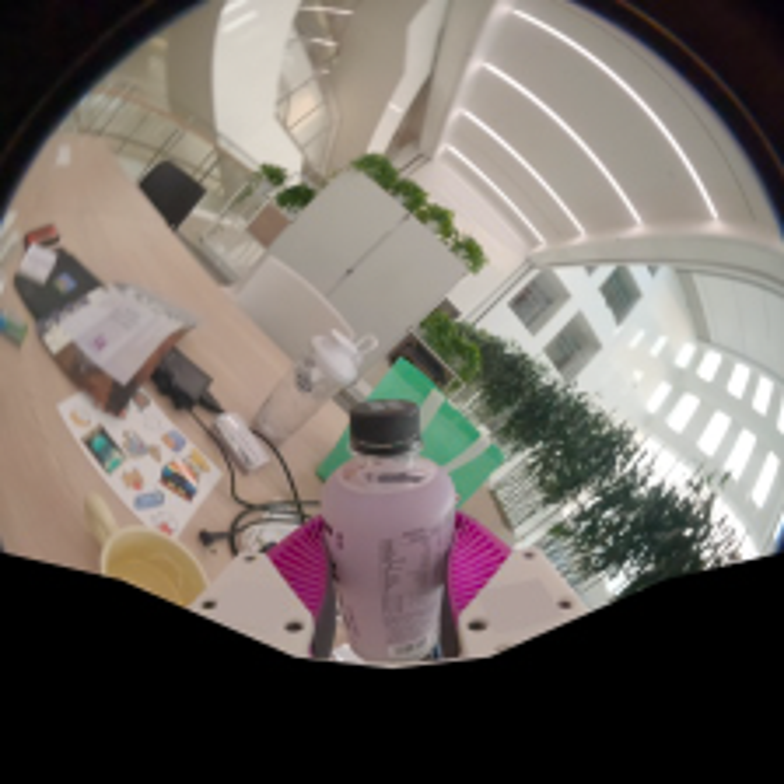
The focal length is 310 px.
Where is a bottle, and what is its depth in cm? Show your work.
Pixel: (334, 362)
Endpoints: (296, 367), (331, 396)
Span in pixels = sqrt((331 - 296)^2 + (396 - 367)^2) = 45 px
Real span: about 6.9 cm
Distance = focal length * real span / span in pixels = 310 * 6.9 / 45 = 47.5 cm
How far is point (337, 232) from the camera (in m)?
2.498
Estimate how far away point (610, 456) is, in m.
2.251
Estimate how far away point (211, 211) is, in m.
3.466
